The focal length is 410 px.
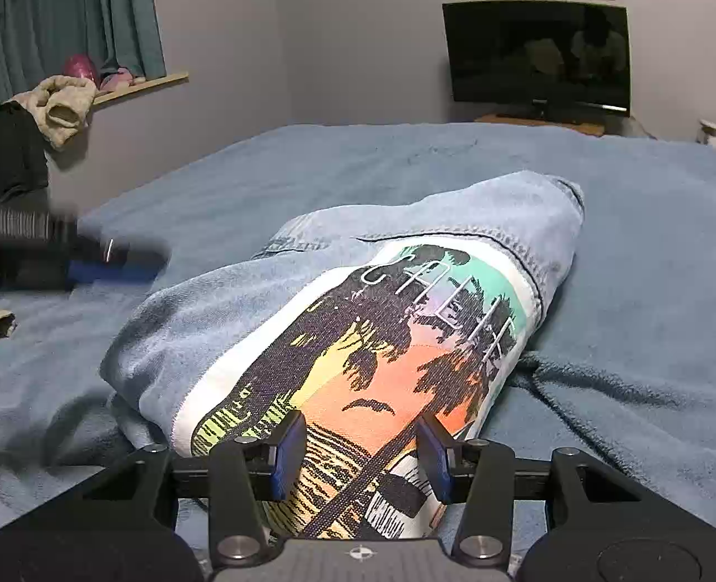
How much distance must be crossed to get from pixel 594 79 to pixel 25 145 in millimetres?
2427

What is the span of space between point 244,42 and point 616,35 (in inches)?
76.26

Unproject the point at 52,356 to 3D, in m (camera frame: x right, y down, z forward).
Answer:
(-0.389, 0.074, 0.425)

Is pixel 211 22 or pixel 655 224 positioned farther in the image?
pixel 211 22

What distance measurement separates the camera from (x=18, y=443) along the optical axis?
0.295 metres

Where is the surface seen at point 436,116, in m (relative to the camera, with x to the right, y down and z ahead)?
(0.392, -0.881, 1.956)

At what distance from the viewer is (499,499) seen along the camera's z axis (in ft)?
0.224

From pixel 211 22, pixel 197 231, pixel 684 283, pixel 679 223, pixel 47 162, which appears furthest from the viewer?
pixel 211 22

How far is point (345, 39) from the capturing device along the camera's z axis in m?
1.993

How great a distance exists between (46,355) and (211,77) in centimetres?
208.9

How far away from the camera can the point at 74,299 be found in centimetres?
55.4

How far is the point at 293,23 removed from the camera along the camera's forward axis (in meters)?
2.086

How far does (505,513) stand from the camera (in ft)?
0.207

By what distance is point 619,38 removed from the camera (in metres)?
1.194

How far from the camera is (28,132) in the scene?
134.0 centimetres

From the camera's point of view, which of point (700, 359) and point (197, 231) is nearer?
point (700, 359)

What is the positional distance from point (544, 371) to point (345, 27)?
2247 millimetres

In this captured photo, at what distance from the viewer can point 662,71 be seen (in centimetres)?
122.9

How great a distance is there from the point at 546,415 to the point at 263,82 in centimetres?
247.5

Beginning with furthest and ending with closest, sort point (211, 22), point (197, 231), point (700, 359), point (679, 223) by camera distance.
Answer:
point (211, 22) → point (197, 231) → point (679, 223) → point (700, 359)

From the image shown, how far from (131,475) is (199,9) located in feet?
8.375

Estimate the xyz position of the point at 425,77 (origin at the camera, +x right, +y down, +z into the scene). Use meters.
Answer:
(0.334, -1.067, 1.885)

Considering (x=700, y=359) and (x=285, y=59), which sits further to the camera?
(x=285, y=59)
